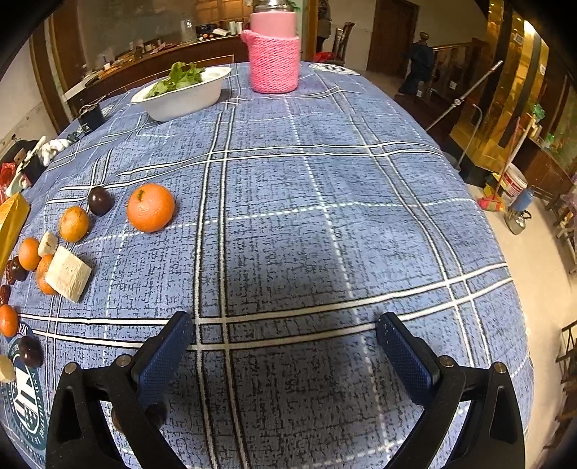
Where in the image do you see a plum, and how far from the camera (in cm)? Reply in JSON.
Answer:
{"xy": [100, 200], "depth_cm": 14.4}

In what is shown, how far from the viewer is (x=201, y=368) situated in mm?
98

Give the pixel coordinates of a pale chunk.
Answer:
[67, 273]

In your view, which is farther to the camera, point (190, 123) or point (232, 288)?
point (190, 123)

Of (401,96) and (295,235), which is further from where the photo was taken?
(401,96)

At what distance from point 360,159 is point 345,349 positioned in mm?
163

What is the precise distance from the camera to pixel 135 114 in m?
0.277

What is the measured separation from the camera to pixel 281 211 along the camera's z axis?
0.152 m

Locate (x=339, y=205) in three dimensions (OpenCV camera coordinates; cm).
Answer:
(3.9, -3.2, 15.5)

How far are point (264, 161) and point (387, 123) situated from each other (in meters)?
0.176

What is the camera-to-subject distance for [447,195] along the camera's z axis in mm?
161

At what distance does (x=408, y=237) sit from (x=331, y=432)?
13.2 cm

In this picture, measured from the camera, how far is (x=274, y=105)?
0.254 m

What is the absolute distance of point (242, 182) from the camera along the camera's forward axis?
6.68 inches

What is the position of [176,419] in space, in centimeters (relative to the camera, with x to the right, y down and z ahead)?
(-5.7, 9.0, 8.0)

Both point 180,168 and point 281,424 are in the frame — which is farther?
point 180,168

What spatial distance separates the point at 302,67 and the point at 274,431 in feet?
1.788

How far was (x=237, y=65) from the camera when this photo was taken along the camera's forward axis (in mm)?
391

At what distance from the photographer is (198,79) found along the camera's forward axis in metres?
0.233
